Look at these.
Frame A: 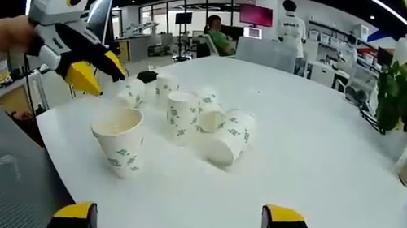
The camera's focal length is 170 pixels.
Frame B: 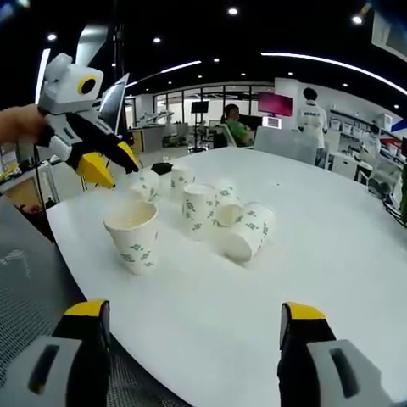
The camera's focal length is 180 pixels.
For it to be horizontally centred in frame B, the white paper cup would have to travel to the right.
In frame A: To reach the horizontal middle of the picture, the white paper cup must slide right.
